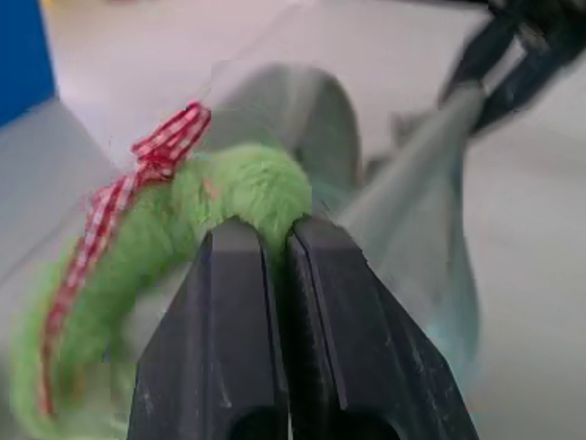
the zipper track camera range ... no zipper track visible
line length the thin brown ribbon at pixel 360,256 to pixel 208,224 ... can't see any thin brown ribbon
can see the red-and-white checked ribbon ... yes
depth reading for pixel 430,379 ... 2.6in
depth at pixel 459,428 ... 2.5in
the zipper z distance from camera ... not in view
